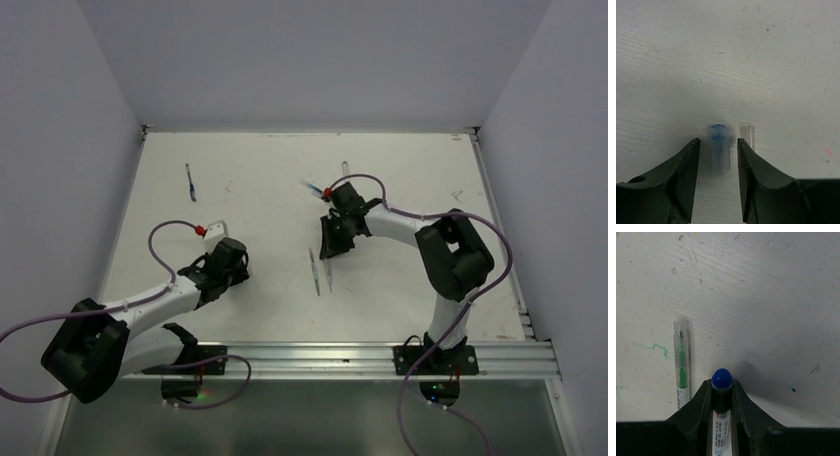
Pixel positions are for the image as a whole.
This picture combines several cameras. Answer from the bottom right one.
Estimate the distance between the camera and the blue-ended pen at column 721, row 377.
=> 12.1 centimetres
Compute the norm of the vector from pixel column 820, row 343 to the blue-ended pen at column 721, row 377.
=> 5.5 centimetres
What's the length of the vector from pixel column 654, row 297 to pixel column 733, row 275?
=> 5.7 centimetres
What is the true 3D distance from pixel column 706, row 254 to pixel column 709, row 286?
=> 1.7 centimetres
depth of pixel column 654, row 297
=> 14.0 centimetres
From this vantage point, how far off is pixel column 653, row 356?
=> 16.9 centimetres
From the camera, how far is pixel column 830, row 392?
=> 12.5 centimetres
